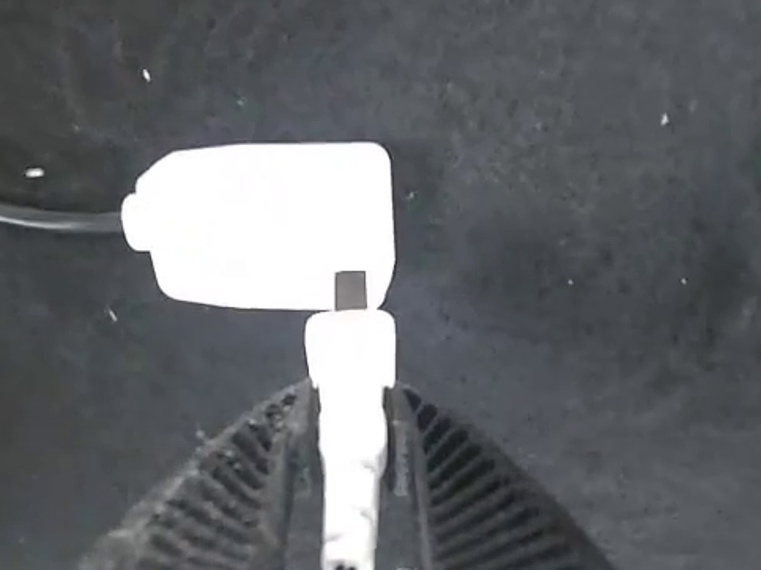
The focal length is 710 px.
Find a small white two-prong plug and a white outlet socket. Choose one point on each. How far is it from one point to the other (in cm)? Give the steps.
Small white two-prong plug: pixel (352, 416), depth ≈ 12.1 cm
White outlet socket: pixel (268, 225), depth ≈ 13.9 cm
Difference in the image plane ≈ 3.9 cm
Depth difference = 13.9 − 12.1 = 1.8 cm
Total distance = √(difference in the image plane² + depth difference²) = √(3.9² + 1.8²) = 4.3 cm
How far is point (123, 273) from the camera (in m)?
0.167
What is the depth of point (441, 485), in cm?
10.3
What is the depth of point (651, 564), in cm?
20.7
